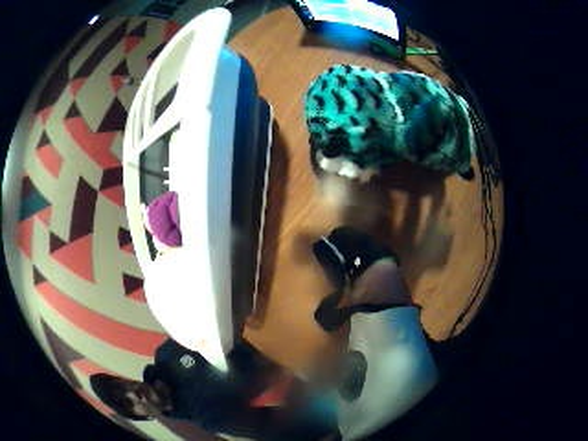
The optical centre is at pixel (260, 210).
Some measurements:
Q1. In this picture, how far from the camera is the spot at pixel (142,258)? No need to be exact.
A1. 26 cm

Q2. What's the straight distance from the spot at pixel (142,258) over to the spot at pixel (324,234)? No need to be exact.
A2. 37 cm

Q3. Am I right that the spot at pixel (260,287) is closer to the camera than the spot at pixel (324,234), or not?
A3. Nope

